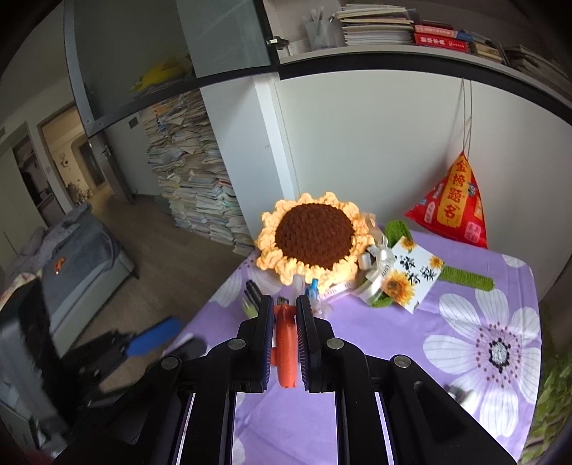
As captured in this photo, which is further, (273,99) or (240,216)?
(240,216)

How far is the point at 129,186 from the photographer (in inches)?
103.43

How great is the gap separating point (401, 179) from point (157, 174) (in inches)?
57.76

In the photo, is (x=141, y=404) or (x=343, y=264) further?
(x=343, y=264)

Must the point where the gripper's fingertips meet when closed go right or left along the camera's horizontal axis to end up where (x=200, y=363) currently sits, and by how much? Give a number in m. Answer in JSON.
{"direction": "left", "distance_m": 0.033}

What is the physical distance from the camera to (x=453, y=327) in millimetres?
228

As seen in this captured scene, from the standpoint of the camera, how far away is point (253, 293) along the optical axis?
20.4cm

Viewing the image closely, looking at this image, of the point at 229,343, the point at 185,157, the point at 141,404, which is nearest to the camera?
the point at 141,404

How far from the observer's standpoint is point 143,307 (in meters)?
1.082

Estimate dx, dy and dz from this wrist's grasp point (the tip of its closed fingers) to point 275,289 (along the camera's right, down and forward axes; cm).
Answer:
(-1.5, 3.9, 23.1)

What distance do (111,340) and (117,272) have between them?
136.8cm

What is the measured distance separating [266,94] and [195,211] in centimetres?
98.0

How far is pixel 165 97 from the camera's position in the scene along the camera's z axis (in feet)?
0.975

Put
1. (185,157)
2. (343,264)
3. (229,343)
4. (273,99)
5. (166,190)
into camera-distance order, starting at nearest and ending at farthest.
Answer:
(229,343) < (343,264) < (273,99) < (185,157) < (166,190)

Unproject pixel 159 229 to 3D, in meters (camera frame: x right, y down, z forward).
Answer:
(-1.099, -0.134, 1.727)

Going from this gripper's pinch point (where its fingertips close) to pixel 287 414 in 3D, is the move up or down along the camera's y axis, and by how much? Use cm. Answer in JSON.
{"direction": "down", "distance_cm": 16.7}

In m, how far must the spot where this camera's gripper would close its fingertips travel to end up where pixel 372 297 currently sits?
0.191

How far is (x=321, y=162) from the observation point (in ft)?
2.044

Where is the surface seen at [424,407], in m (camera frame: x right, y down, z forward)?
(0.046, 0.054, 0.046)

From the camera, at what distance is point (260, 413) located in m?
0.212

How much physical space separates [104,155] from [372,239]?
3.311 metres

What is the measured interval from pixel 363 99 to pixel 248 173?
0.447 meters

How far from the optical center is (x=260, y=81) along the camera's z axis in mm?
485

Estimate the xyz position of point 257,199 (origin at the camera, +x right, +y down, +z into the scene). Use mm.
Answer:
(-96, -164, 795)

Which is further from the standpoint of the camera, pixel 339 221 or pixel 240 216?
pixel 240 216

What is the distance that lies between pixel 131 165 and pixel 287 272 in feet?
9.315

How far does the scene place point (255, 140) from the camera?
24.13 inches
